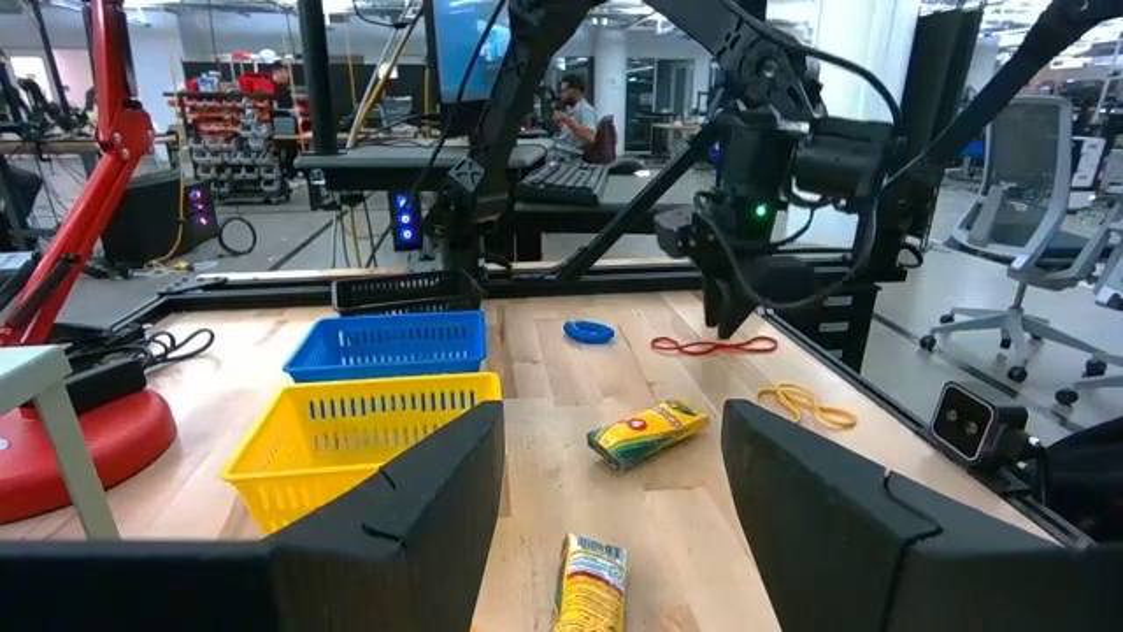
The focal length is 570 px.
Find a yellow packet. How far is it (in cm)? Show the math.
Location: (593, 560)
Edges: (559, 582), (624, 585)
Span in pixels = √((624 - 559)² + (585 - 582)²) = 65 px
Physical span ≈ 3.2 cm
Depth = focal length · physical span / span in pixels = 570 · 3.2 / 65 = 28.1 cm
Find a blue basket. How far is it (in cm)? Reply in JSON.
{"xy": [357, 348], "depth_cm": 53.2}
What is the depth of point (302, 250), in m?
4.526
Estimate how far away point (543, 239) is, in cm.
114.3
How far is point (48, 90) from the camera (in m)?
4.463
